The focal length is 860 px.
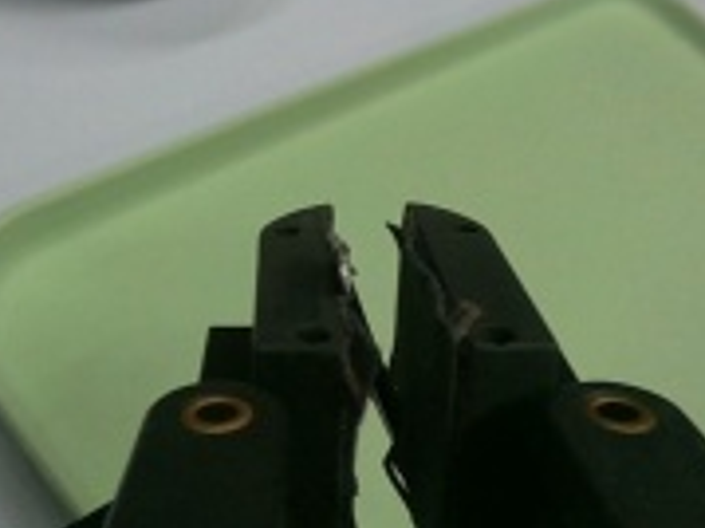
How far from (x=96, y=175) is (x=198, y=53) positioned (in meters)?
0.085

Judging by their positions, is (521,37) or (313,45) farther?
(521,37)

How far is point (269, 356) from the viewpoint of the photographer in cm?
8.0

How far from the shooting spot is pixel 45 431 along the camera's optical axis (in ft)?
0.602

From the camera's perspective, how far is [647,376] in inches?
10.73

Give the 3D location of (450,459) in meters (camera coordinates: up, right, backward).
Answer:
(-0.018, 0.009, -0.081)

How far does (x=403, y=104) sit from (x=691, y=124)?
0.489 ft

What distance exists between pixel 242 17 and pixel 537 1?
0.445 feet

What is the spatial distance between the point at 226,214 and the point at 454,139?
0.100 metres

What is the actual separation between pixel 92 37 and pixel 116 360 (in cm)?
12.1

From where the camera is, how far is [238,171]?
253 millimetres

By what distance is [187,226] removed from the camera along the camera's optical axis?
9.17 inches

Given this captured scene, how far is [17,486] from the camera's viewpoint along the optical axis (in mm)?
177

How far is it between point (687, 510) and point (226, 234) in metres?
0.186

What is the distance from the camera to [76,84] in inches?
10.00

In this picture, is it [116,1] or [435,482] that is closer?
[435,482]

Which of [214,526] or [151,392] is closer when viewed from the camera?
[214,526]

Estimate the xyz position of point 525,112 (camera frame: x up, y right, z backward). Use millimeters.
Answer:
(59, 66, -335)

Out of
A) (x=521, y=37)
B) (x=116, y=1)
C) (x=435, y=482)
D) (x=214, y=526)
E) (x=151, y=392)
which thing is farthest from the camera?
(x=521, y=37)

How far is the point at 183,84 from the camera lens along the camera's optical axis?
0.272 meters

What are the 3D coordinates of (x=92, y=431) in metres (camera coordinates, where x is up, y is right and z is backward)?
(-0.038, -0.059, -0.189)

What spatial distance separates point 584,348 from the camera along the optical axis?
0.269m

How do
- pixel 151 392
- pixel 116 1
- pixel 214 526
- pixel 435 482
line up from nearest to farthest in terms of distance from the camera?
pixel 214 526, pixel 435 482, pixel 151 392, pixel 116 1
